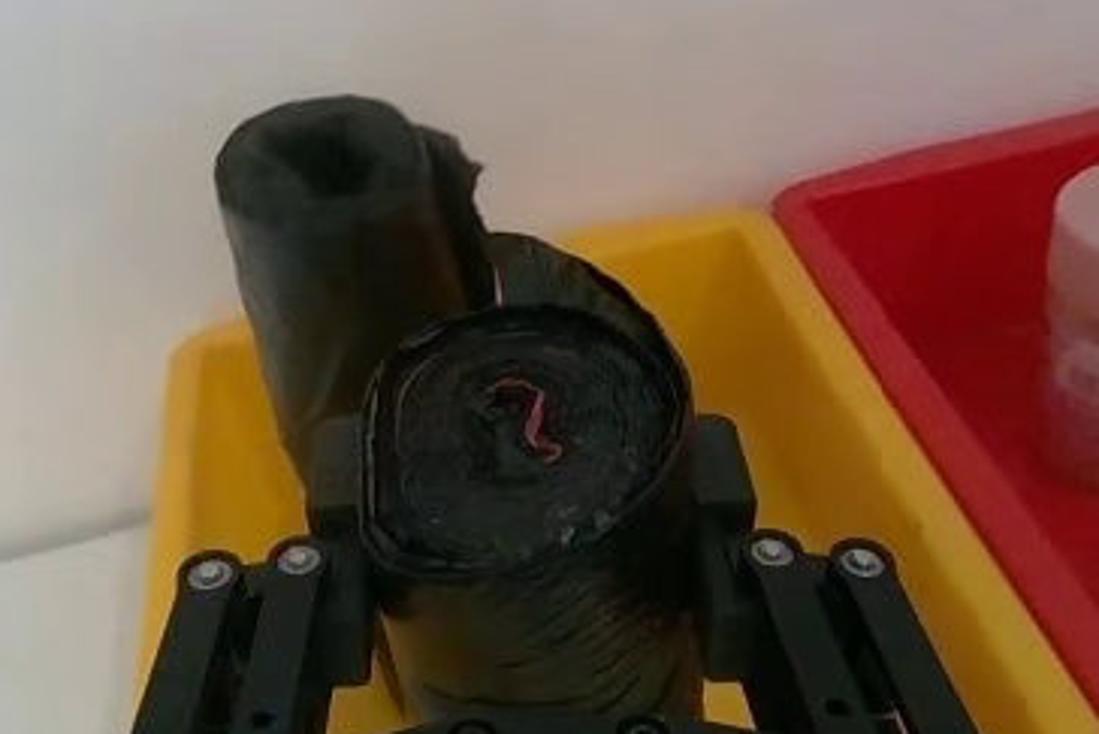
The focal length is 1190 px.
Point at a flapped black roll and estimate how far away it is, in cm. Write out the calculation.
Location: (526, 433)
Edge pixels: (364, 482), (687, 471)
Size in the image = √((687 - 364)² + (482 - 471)²) = 323 px
Real size ≈ 4.5 cm
Distance from the camera = focal length × real size / size in the image = 1190 × 4.5 / 323 = 16.6 cm
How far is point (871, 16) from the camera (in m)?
0.349
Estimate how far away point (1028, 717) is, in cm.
22.0
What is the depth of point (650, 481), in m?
0.160
